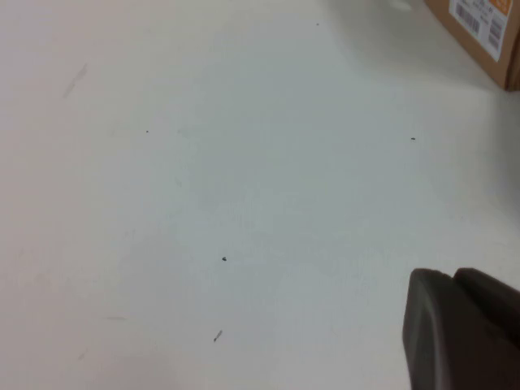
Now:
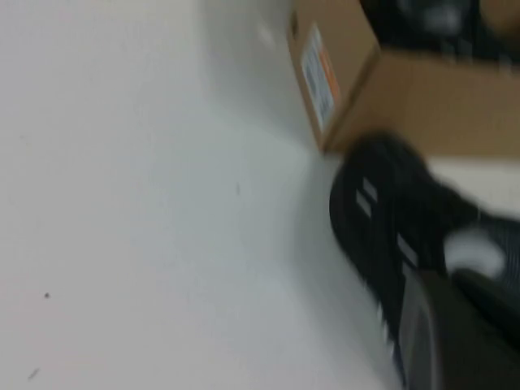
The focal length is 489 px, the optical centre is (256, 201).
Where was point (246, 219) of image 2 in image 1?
[427, 163]
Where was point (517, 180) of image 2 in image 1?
out of view
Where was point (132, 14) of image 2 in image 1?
[260, 20]
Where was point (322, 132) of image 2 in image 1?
[498, 62]
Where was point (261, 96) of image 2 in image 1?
[410, 53]
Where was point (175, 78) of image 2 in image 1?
[312, 57]
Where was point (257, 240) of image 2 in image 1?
[447, 181]
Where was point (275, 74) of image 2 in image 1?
[421, 32]
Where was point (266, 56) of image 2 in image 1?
[406, 21]
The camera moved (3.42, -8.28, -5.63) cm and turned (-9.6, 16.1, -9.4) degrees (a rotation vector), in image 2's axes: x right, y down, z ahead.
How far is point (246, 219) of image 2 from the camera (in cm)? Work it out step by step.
In image 1: (427, 163)
Lens distortion: small
Corrected for the turn = (427, 163) rotated by (9.6, -16.1, 9.4) degrees = (296, 100)
Disparity in y = 100 - 219 = -119 px
Pixels from centre = 100 - 201 = -101 px
Depth = (focal length × move down - pixels from centre × move ahead) / disparity = (489 × (-8.28) - (-101) × (-5.63)) / (-119) = (-4048.92 - 568.63) / (-119) = -4617.55 / (-119) = 38.8 cm
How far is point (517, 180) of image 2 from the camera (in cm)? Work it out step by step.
In image 1: out of view, so can't triangulate
Depth by eye ≈ 48.1 cm
